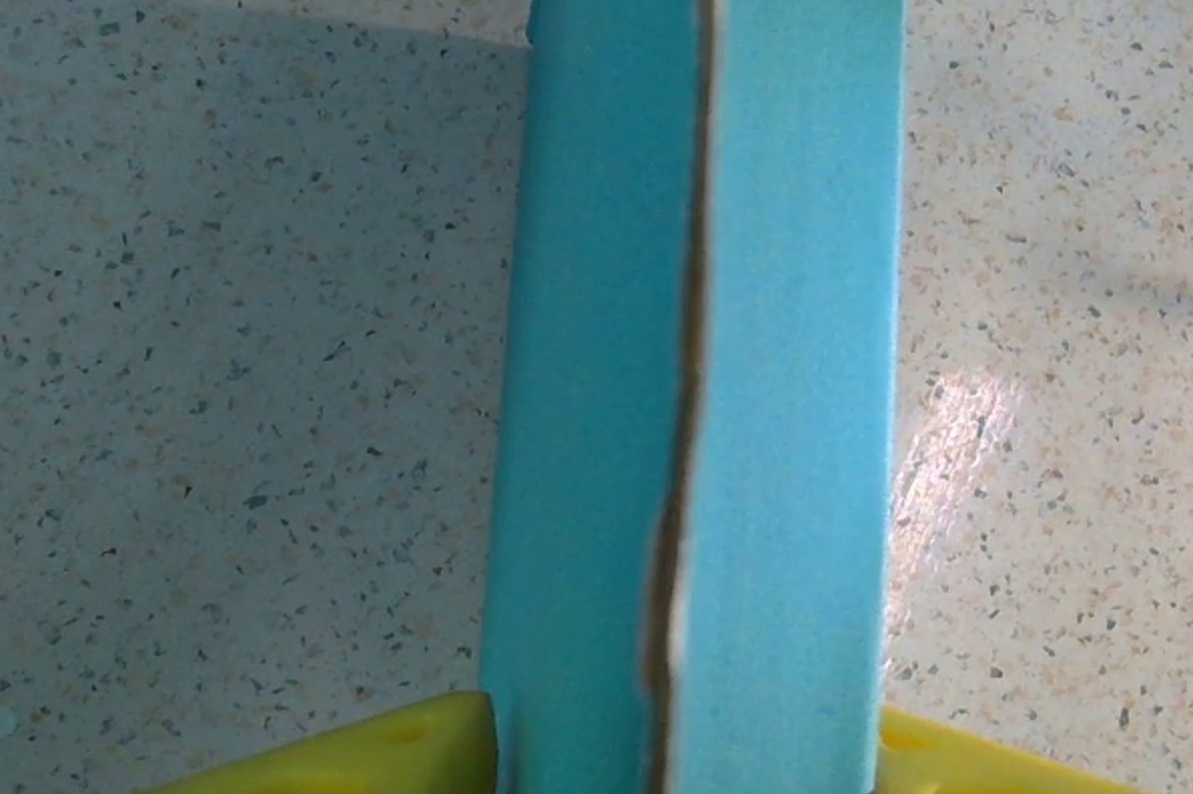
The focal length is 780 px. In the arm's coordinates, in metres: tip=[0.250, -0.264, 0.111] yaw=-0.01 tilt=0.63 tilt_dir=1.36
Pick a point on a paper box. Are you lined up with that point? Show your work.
Paper box: at (692, 373)
Where the gripper would land if lowered straight down: (652, 738)
Offset right in the image ≈ 0.000 m
Offset up in the image ≈ 0.037 m
Image right, in the arm's axes = (cos(yaw), sin(yaw)) = (cos(-0.01), sin(-0.01)) = (1.000, -0.010)
Image up, in the arm's axes = (-sin(yaw), cos(yaw)) = (0.010, 1.000)
Move = offset right * image right + offset up * image up = 0.000 * (1.000, -0.010) + 0.037 * (0.010, 1.000) = (0.000, 0.037) m
Goal = tip + move = (0.250, -0.264) + (0.000, 0.037) = (0.250, -0.227) m
Distance to move = sqrt(0.000^2 + 0.037^2) = 0.037 m
Lined up (within 0.02 m)? 0.037 >= 0.02, so no
